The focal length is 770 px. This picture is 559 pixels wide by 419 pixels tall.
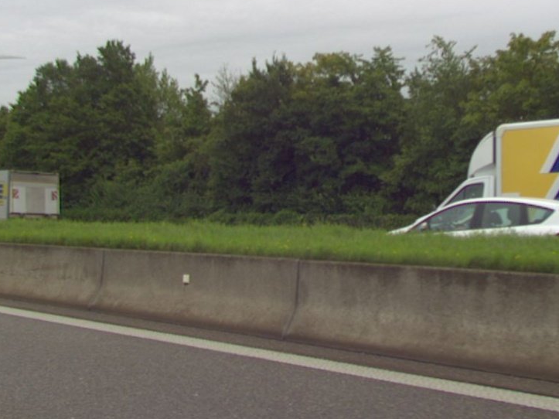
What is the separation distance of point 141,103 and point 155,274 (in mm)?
59235

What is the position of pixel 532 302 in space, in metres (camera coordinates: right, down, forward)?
(2.09, 0.75, 6.35)

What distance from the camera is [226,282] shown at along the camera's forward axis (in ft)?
28.7

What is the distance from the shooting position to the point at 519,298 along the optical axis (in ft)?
21.2

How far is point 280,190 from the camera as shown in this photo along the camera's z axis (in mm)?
49933

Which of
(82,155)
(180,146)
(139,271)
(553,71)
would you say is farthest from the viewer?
(82,155)

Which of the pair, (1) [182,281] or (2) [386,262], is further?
(1) [182,281]

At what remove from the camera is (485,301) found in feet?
21.7

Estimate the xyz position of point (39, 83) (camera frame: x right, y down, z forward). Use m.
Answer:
(-22.63, -11.51, 72.97)

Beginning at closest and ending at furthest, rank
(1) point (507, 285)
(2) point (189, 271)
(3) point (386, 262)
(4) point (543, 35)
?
(1) point (507, 285)
(3) point (386, 262)
(2) point (189, 271)
(4) point (543, 35)

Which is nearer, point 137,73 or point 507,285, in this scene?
point 507,285

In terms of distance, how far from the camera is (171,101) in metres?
72.0

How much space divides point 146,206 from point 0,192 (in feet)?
70.8

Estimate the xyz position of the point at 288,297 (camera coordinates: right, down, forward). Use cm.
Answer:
(10, 89, 811)

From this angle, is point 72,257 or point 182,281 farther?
point 72,257

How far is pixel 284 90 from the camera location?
50652 millimetres

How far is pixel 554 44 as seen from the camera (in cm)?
3882

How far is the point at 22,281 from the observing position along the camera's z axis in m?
11.8

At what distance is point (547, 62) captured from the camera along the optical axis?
3826 cm

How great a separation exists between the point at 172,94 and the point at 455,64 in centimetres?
2832

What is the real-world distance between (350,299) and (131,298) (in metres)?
3.44

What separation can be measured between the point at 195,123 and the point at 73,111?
10.6 metres

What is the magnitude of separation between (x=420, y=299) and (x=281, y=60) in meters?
46.3
